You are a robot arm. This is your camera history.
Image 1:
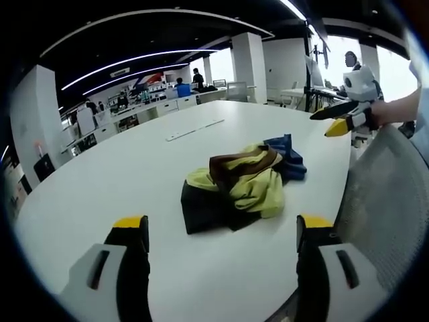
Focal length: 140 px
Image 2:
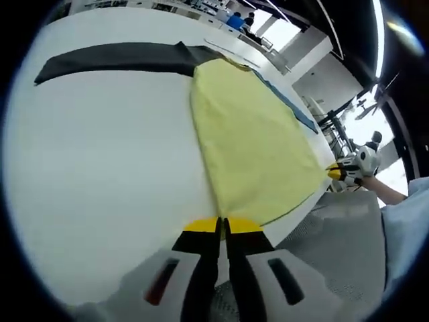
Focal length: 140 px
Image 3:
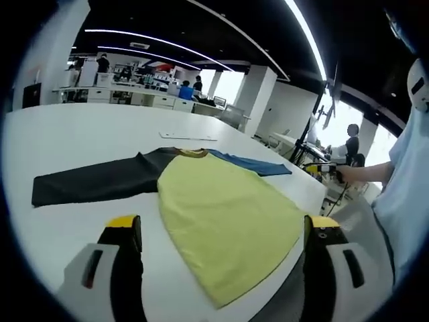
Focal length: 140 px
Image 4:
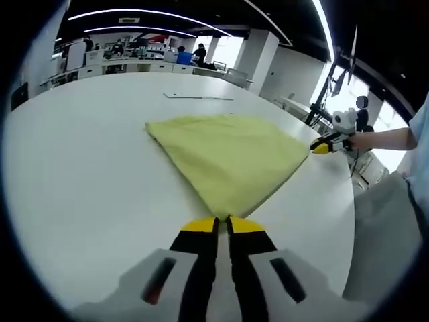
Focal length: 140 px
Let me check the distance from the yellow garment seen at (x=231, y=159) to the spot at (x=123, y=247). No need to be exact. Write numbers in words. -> seven inches
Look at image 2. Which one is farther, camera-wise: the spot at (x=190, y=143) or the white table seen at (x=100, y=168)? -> the spot at (x=190, y=143)
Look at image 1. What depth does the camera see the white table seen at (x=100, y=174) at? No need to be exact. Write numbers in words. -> sixteen inches
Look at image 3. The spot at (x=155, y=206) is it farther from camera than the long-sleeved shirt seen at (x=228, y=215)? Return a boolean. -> false
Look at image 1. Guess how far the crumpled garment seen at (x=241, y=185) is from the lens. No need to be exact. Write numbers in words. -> nine inches
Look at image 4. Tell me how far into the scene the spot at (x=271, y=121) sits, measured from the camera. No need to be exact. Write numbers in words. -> nineteen inches
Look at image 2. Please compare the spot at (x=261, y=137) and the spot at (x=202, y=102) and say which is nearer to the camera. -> the spot at (x=202, y=102)
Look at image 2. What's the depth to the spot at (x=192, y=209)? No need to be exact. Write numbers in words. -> five inches
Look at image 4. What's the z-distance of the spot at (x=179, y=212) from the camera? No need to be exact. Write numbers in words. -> five inches
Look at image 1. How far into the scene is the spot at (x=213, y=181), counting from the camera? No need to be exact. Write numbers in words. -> nine inches
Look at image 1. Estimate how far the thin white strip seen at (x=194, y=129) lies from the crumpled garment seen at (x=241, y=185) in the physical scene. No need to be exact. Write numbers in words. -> eighteen inches
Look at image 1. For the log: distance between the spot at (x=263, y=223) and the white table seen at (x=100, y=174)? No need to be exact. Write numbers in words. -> twenty-two inches
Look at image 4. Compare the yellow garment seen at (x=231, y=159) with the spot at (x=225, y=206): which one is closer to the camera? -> the spot at (x=225, y=206)
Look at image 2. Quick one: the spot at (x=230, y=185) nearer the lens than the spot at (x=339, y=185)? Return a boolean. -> true
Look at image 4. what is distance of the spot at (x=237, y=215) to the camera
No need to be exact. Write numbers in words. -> five inches
